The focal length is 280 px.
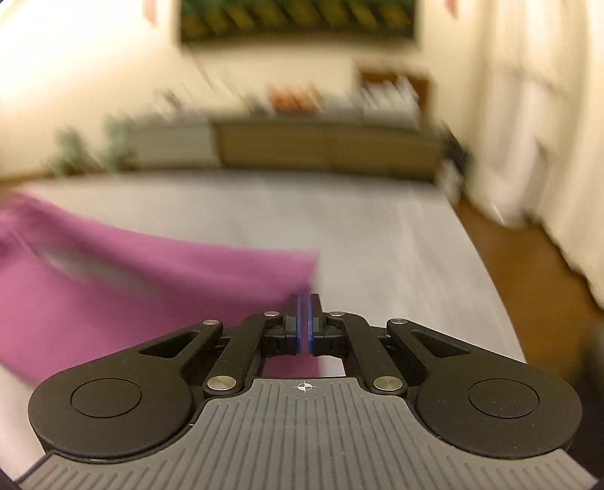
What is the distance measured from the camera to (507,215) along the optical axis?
116.5 cm

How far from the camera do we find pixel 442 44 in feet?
3.484

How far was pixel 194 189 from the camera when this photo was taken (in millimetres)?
499

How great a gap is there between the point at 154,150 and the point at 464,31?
5.932 ft

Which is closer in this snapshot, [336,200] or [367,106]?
[336,200]

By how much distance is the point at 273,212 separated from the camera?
16.65 inches

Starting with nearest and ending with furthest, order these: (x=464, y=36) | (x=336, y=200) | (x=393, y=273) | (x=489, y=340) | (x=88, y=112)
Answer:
(x=489, y=340) < (x=393, y=273) < (x=336, y=200) < (x=464, y=36) < (x=88, y=112)

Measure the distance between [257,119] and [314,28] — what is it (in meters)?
0.567

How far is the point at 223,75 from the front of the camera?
1.336 meters

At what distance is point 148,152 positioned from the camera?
135.8 centimetres

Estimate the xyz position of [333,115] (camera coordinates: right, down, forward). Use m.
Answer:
(0.107, -0.570, 1.149)

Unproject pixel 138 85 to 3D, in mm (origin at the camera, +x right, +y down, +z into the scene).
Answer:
(-1108, -1042, 1375)

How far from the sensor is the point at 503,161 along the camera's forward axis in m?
1.056

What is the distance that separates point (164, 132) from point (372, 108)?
3.475 feet

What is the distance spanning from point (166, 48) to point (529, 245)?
7.400ft

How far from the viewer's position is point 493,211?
1192 millimetres

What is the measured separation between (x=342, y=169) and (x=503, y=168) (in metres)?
0.787

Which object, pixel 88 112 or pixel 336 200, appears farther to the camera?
pixel 88 112

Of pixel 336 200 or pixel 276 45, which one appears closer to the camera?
pixel 336 200

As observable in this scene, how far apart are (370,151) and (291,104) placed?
44.4 cm

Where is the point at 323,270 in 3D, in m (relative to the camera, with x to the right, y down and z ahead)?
(0.016, 0.028, 0.314)

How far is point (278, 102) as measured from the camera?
4.059ft

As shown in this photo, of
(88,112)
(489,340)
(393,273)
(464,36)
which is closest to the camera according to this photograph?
(489,340)
